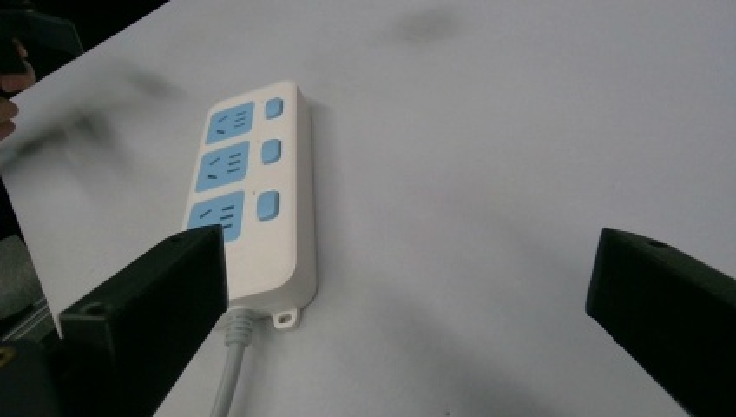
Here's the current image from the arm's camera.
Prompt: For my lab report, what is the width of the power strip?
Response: 74 mm.

